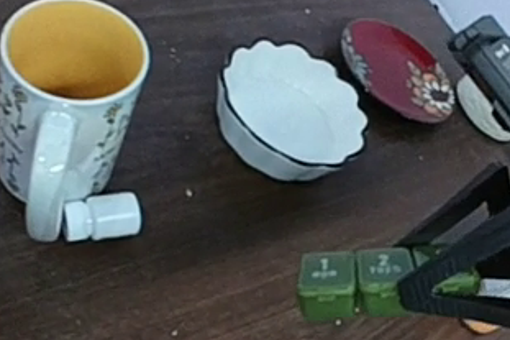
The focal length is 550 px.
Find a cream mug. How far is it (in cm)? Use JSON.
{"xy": [76, 55], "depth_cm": 32.6}
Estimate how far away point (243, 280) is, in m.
0.40
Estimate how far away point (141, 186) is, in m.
0.40
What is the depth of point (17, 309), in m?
0.31
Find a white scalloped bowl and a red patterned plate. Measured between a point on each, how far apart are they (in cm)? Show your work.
White scalloped bowl: pixel (294, 120), depth: about 49.9 cm
Red patterned plate: pixel (389, 63), depth: about 63.2 cm
Offset across the image: about 14.1 cm
Depth offset = 63.2 - 49.9 = 13.3 cm
Distance = sqrt(offset across the image^2 + depth offset^2) = sqrt(14.1^2 + 13.3^2) = 19.4 cm
